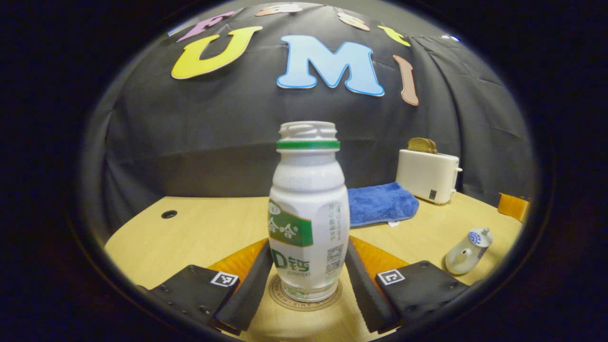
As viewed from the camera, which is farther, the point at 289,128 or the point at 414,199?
the point at 414,199

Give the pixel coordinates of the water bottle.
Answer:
(308, 213)

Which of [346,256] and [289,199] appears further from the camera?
[346,256]

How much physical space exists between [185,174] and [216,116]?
0.742 feet

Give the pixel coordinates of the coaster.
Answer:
(285,300)

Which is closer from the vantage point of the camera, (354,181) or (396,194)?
(396,194)

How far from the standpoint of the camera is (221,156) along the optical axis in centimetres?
38.6

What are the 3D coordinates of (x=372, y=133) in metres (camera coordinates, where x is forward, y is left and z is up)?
(0.478, -0.236, 0.160)

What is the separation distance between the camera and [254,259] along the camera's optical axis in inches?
3.76

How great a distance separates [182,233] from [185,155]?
26.7 cm

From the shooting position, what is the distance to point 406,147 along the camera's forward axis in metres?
0.54

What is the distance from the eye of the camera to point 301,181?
0.08m

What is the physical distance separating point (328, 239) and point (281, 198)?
0.04 m

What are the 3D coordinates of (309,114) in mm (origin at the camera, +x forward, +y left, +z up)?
(413, -16, 198)

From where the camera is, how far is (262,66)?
1.084 ft

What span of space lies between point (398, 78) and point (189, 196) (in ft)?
3.18

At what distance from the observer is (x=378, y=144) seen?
49.6 centimetres

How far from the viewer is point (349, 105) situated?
0.43 metres

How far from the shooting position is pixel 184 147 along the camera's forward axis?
1.127 feet
